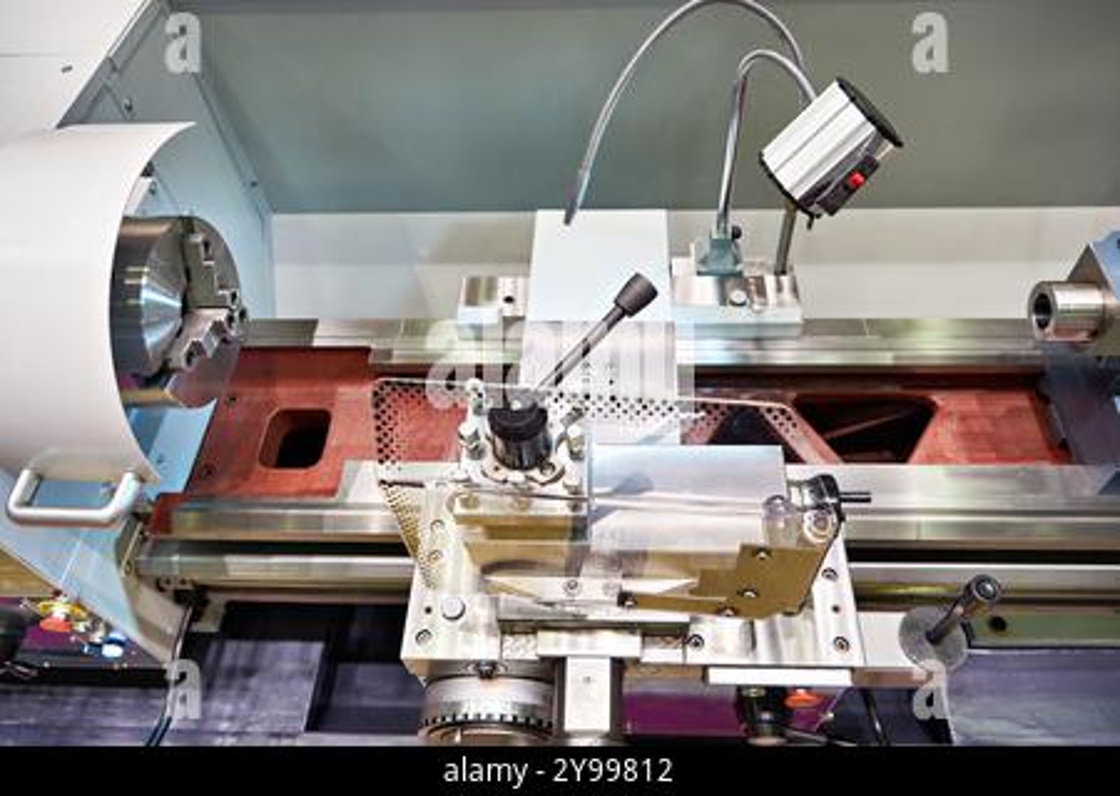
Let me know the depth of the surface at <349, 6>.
Roughly 1889 mm from the viewpoint.
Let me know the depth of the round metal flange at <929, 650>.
Roughly 1388 mm from the viewpoint.
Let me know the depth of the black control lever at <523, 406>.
Roughly 1156 mm from the viewpoint.
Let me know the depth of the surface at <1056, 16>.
Roughly 1881 mm from the viewpoint.
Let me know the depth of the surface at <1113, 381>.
Roughly 1544 mm from the viewpoint.
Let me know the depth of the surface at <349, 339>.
Roughly 1751 mm from the viewpoint.
